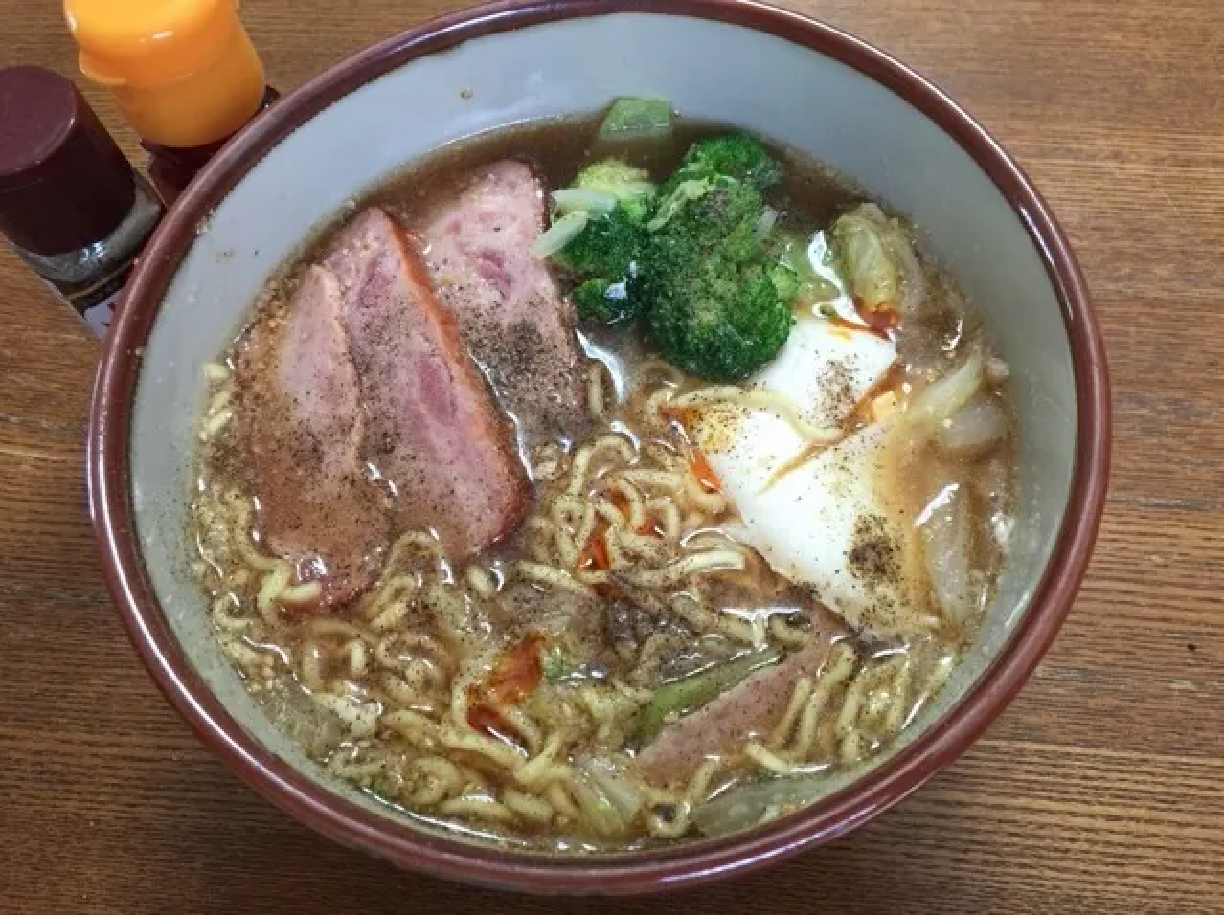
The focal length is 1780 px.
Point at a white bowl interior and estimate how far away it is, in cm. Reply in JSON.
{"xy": [590, 83], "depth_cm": 36.0}
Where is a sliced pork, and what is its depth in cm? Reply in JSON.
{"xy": [424, 395], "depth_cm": 34.3}
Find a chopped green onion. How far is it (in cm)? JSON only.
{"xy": [702, 688], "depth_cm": 32.1}
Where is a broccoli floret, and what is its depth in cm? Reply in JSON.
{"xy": [715, 286], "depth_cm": 33.9}
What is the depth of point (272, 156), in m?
0.34
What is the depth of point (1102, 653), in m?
0.34
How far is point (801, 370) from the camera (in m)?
0.35
